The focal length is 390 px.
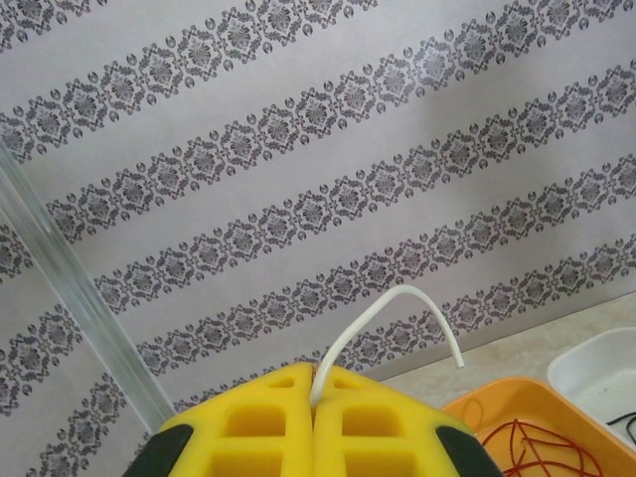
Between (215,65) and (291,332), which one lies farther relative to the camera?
(291,332)

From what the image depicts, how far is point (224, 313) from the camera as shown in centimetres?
65.8

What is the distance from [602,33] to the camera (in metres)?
0.54

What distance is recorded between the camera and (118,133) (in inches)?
22.10

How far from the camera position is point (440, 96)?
0.56 meters

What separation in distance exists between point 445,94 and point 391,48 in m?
0.10

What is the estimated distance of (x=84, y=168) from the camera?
0.57 m

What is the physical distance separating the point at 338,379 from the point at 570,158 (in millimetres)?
661

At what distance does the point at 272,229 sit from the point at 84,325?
0.34m

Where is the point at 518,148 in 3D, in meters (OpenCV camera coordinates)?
(0.313, -0.141, 0.586)

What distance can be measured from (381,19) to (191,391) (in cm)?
67.6

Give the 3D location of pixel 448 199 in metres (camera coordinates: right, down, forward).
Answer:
(0.214, -0.066, 0.609)

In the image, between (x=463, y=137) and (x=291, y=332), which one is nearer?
(x=463, y=137)

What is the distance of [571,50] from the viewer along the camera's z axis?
54.5 cm

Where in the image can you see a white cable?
(378,310)

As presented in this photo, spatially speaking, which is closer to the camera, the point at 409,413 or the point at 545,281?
the point at 409,413

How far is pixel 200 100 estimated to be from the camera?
0.55 m

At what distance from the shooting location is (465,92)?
560mm
